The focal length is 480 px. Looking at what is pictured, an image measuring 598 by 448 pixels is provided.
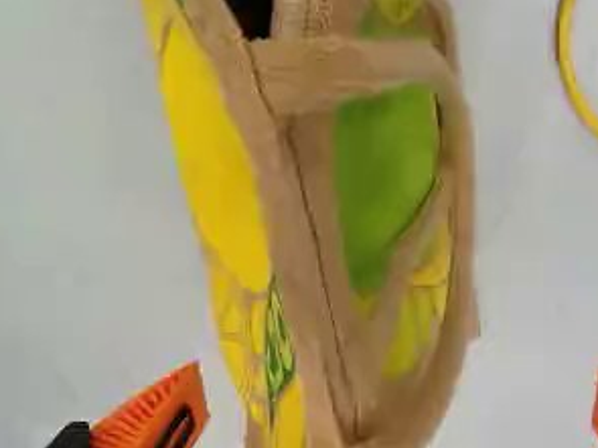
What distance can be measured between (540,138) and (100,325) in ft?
1.446

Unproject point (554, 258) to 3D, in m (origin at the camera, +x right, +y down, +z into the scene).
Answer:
(0.238, 0.030, 0.418)

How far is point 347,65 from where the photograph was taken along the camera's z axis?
14.7 cm

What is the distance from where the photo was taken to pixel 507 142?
401 mm

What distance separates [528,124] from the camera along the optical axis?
0.395 metres

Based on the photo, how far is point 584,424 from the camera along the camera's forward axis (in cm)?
45.4

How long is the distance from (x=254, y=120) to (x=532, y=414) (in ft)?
1.535

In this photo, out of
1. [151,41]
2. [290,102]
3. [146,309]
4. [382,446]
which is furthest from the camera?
[146,309]

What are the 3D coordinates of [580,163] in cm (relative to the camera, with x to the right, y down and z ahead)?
(24.7, -5.6, 39.5)

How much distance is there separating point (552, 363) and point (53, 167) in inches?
19.43

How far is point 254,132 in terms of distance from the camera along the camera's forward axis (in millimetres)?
142

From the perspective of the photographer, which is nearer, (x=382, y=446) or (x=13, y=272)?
(x=382, y=446)

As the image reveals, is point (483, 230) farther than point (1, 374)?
No

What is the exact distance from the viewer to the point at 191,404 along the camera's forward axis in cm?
17.4

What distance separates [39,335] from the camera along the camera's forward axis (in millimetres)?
513

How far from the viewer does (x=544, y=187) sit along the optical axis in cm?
40.5

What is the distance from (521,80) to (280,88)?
1.064 ft
